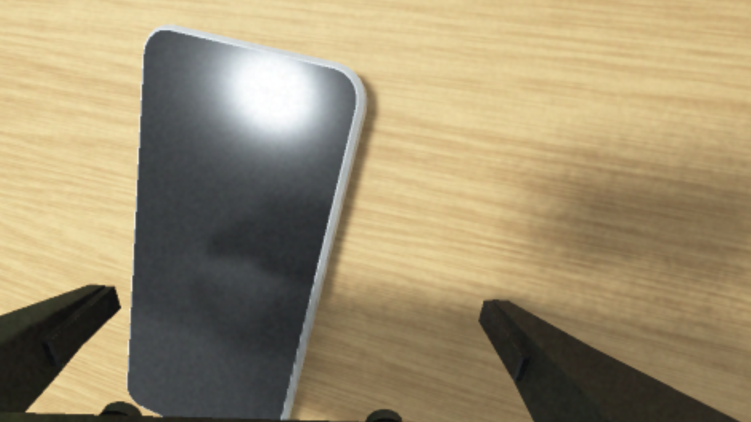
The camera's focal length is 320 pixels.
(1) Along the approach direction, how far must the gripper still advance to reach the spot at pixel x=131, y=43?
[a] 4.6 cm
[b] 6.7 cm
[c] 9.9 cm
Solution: a
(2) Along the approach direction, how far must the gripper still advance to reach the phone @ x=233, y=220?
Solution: 2.1 cm.
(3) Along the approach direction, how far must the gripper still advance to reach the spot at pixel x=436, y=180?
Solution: 1.6 cm.
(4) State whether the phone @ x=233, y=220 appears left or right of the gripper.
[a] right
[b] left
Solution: b
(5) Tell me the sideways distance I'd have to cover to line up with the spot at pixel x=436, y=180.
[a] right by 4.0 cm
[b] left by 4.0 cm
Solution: a
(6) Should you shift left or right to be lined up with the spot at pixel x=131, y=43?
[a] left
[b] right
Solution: a
